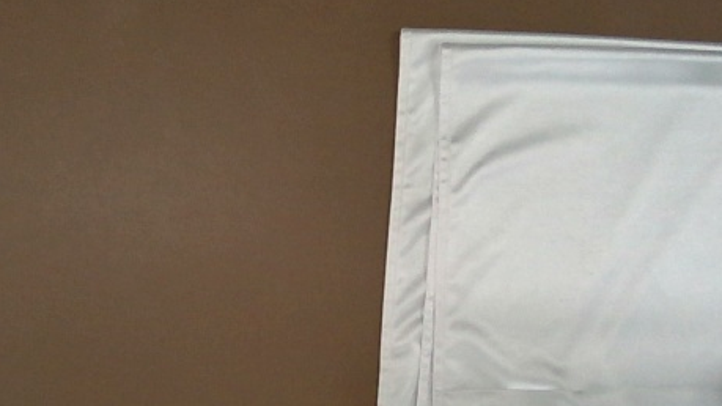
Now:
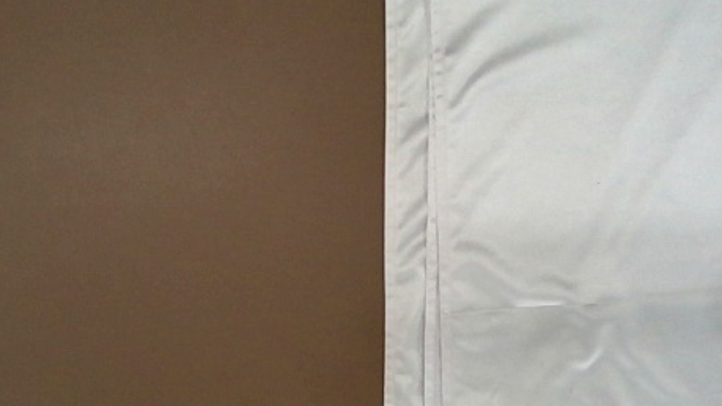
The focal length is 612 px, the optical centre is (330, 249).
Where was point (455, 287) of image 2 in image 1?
[448, 365]
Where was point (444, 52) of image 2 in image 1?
[450, 140]
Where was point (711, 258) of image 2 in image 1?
[698, 354]
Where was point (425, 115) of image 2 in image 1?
[429, 197]
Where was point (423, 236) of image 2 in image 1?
[421, 313]
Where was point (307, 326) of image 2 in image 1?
[301, 393]
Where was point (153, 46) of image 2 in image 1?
[176, 114]
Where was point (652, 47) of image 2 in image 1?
[645, 150]
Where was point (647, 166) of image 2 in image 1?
[638, 260]
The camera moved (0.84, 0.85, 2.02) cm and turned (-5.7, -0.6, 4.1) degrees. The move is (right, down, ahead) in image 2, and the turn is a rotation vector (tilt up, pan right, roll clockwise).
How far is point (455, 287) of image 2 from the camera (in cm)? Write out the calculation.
Match in image 1: (448, 365)
Lens distortion: small
Without the rotation = (448, 365) rotated by (5.7, 0.6, -4.1) degrees = (459, 294)
Disparity in y = 294 − 287 = 7 px, too small to triangulate
Estimated depth ≈ 61.7 cm
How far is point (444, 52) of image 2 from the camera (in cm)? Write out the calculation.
Match in image 1: (450, 140)
Lens distortion: small
Without the rotation = (450, 140) rotated by (5.7, 0.6, -4.1) degrees = (449, 67)
Disparity in y = 67 − 52 = 15 px
Pixels from centre = 67 − 249 = -182 px
Depth = (focal length × move down − pixels from centre × move ahead) ÷ disparity = (612 × 0.85 − (-182) × 2.02) ÷ 15 = (520.2 − (-367.64)) ÷ 15 = 887.84 ÷ 15 = 59.2 cm
